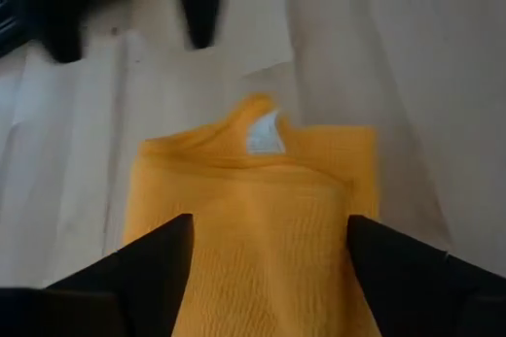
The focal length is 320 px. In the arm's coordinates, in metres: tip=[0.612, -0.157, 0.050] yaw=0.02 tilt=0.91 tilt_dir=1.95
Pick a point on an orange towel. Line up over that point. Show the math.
Orange towel: at (271, 181)
Spot straight below the gripper: (288, 241)
Error right in the picture ≈ -0.004 m
Error up in the picture ≈ 0.025 m
Picture right, in the arm's axes = (cos(yaw), sin(yaw)) = (cos(0.02), sin(0.02)) = (1.000, 0.020)
Picture up, in the arm's axes = (-sin(yaw), cos(yaw)) = (-0.020, 1.000)
Move = error right × picture right + error up × picture up = -0.004 × (1.000, 0.020) + 0.025 × (-0.020, 1.000) = (-0.005, 0.025) m
Goal = tip + move = (0.612, -0.157) + (-0.005, 0.025) = (0.607, -0.132) m
Distance to move = √((-0.005)² + 0.025²) = 0.025 m
Lined up before the move (within 0.02 m)? 0.025 ≥ 0.02, so no
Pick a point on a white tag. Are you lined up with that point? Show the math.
White tag: at (264, 139)
Spot straight below the gripper: (288, 241)
Error right in the picture ≈ -0.007 m
Error up in the picture ≈ 0.045 m
Picture right, in the arm's axes = (cos(yaw), sin(yaw)) = (cos(0.02), sin(0.02)) = (1.000, 0.020)
Picture up, in the arm's axes = (-sin(yaw), cos(yaw)) = (-0.020, 1.000)
Move = error right × picture right + error up × picture up = -0.007 × (1.000, 0.020) + 0.045 × (-0.020, 1.000) = (-0.008, 0.045) m
Goal = tip + move = (0.612, -0.157) + (-0.008, 0.045) = (0.604, -0.112) m
Distance to move = √((-0.008)² + 0.045²) = 0.046 m
Lined up (within 0.02 m)? 0.046 ≥ 0.02, so no
